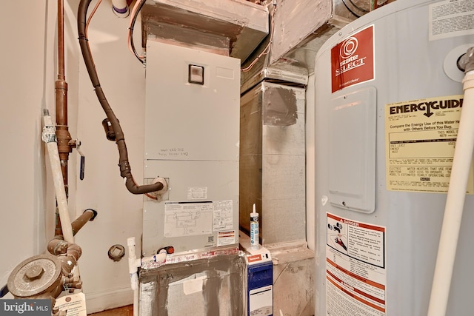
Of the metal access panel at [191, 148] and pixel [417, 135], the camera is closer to pixel [417, 135].
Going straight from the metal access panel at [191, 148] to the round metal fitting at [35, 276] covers 74.7 centimeters.
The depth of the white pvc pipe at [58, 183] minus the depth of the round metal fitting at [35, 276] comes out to 34.1 centimeters.
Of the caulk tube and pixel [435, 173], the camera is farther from the caulk tube.
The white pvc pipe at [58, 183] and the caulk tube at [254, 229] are 95.2 centimeters apart.
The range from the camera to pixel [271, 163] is 149.5 centimeters.
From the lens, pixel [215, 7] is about 121.7 centimeters away.
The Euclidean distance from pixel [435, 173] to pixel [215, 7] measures 115.7 centimeters.
